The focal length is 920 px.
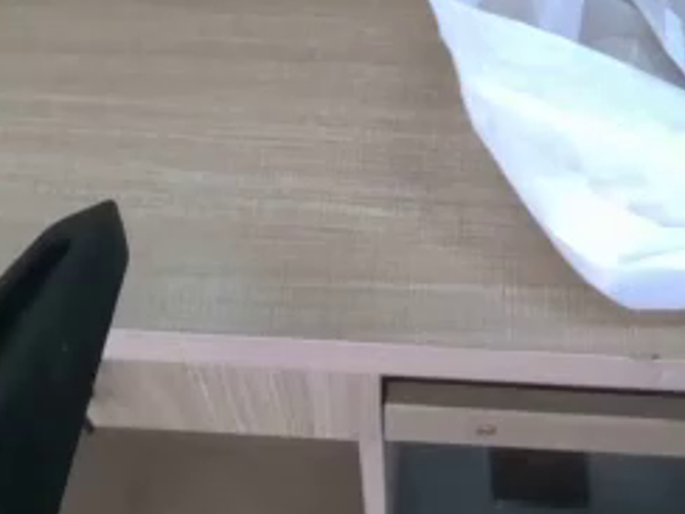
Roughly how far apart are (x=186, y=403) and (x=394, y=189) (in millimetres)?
161

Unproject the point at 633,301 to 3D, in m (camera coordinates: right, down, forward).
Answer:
(0.122, 0.019, 0.376)

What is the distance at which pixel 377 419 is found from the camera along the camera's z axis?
48.2cm

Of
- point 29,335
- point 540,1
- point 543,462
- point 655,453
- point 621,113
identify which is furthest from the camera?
point 543,462

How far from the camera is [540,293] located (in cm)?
39.2

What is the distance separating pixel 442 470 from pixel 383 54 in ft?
2.299

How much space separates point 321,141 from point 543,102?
0.125 m

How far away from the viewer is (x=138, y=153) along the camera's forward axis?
0.439 metres

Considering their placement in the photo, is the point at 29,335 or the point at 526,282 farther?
the point at 526,282

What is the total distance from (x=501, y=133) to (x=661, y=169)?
6.5 cm

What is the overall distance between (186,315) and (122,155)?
3.75 inches

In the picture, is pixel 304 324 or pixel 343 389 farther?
pixel 343 389

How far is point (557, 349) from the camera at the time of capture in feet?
1.234

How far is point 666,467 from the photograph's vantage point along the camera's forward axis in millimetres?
1064

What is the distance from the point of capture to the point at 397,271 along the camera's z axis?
1.311ft

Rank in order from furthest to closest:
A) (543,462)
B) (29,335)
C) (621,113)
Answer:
(543,462)
(621,113)
(29,335)

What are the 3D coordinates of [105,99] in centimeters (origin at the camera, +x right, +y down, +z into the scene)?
(-11.6, -7.7, 45.8)

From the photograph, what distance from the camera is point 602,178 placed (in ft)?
1.160

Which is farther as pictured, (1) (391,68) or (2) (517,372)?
(1) (391,68)

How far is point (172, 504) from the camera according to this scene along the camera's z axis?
0.929m

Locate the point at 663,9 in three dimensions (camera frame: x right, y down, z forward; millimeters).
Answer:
(168, -129, 468)

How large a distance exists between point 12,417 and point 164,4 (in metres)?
0.432

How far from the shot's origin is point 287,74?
0.466 m
